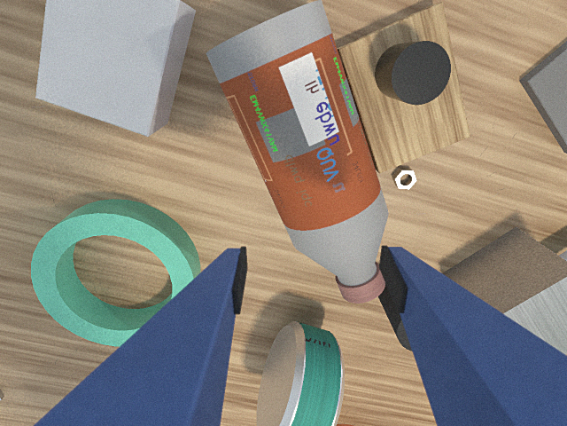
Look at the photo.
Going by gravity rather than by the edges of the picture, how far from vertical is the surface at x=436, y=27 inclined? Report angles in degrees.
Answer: 90
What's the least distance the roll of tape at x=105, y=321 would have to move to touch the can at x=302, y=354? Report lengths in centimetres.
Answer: 7.2
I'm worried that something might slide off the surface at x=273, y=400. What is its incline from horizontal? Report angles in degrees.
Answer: 90
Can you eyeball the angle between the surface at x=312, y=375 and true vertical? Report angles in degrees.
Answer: 34
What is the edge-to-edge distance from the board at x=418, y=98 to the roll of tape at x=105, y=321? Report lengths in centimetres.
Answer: 13.7
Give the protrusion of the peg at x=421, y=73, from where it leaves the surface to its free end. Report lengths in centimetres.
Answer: 3.0
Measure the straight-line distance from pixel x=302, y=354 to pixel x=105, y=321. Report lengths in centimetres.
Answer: 14.4
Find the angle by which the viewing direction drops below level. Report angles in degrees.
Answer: 66
